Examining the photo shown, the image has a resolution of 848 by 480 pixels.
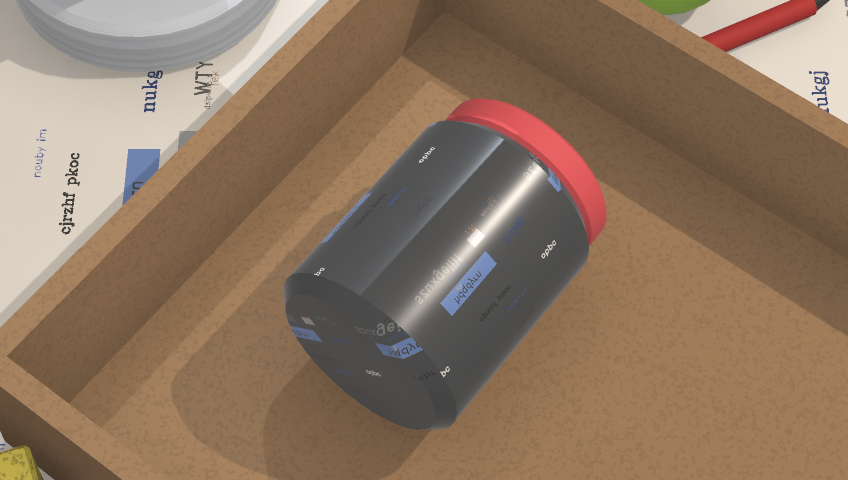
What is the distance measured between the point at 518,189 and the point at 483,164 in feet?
0.056

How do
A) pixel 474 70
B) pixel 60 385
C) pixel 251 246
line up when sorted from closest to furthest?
pixel 60 385 → pixel 251 246 → pixel 474 70

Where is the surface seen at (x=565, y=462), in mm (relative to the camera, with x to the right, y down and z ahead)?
(58, 92, 726)

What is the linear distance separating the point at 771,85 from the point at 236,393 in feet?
0.850

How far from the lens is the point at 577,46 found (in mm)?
792

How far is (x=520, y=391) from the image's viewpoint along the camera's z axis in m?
0.742

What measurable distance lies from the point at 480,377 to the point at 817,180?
176 millimetres

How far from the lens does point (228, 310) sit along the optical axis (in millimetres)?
760

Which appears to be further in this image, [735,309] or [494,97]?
[494,97]

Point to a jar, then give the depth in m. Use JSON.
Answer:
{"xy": [446, 263], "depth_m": 0.674}

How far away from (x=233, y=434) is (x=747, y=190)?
9.98 inches

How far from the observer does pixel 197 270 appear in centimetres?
76.9

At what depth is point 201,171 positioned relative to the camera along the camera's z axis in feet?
2.359

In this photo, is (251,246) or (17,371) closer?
(17,371)

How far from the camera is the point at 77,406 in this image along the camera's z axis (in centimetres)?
73.6

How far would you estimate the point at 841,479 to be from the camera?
0.724 metres

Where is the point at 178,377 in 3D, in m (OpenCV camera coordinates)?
(-0.104, 0.058, 0.743)

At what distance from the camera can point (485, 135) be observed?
703 millimetres
